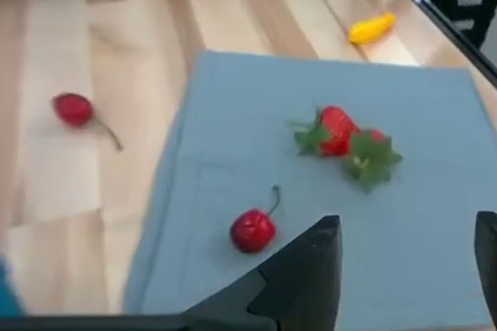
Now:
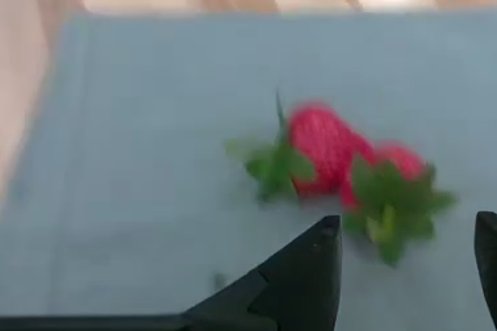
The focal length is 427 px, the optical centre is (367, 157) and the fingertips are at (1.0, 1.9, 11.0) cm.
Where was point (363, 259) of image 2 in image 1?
[351, 189]
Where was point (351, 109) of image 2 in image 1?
[355, 113]
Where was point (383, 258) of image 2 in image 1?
[363, 189]
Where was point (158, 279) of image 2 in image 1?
[243, 185]
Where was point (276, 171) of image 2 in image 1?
[310, 139]
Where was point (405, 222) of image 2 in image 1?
[375, 169]
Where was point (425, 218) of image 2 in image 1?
[386, 168]
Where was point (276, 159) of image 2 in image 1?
[311, 132]
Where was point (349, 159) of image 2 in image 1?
[349, 135]
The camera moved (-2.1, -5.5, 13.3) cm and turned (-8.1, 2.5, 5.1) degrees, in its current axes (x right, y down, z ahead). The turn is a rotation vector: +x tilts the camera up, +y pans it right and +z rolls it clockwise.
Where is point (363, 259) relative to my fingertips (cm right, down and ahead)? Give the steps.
In image 1: (351, 189)
Lens distortion: small
Without the rotation = (351, 189) rotated by (8.1, -2.5, -5.1) degrees = (333, 131)
Parallax in y = 131 − 259 = -128 px
Pixels from centre = 131 − 157 = -26 px
Depth = (focal length × move down − pixels from centre × move ahead) ÷ parallax = (427 × (-5.5) − (-26) × 13.3) ÷ (-128) = (-2348.5 − (-345.8)) ÷ (-128) = -2002.7 ÷ (-128) = 15.6 cm
Right of the camera = (x − centre x) × depth ÷ focal length = (363 − 367) × 15.6 ÷ 427 = -0.1 cm
Down from the camera = (y − centre y) × depth ÷ focal length = (259 − 157) × 15.6 ÷ 427 = 3.7 cm
Offset = (right, down, depth) − fingertips = (-0.1, 3.7, 15.6) − (1.0, 1.9, 11.0) = (-1.1, 1.8, 4.6) cm
Would closing now pinch that exact spot? no
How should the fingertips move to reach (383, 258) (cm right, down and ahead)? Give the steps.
In image 1: (363, 189)
Lens distortion: small
Without the rotation = (363, 189) rotated by (8.1, -2.5, -5.1) degrees = (345, 130)
Parallax in y = 130 − 258 = -128 px
Pixels from centre = 130 − 157 = -27 px
Depth = (focal length × move down − pixels from centre × move ahead) ÷ parallax = (427 × (-5.5) − (-27) × 13.3) ÷ (-128) = (-2348.5 − (-359.1)) ÷ (-128) = -1989.4 ÷ (-128) = 15.5 cm
Right of the camera = (x − centre x) × depth ÷ focal length = (383 − 367) × 15.5 ÷ 427 = 0.6 cm
Down from the camera = (y − centre y) × depth ÷ focal length = (258 − 157) × 15.5 ÷ 427 = 3.7 cm
Offset = (right, down, depth) − fingertips = (0.6, 3.7, 15.5) − (1.0, 1.9, 11.0) = (-0.4, 1.8, 4.5) cm
Would closing now pinch that exact spot? no
